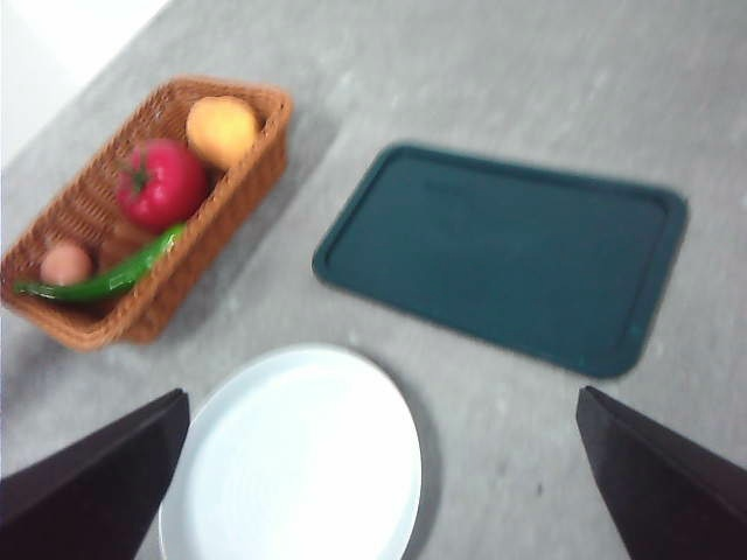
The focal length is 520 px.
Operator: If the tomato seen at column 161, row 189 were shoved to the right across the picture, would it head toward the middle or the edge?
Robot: the middle
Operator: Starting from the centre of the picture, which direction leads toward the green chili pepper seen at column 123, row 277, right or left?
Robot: left
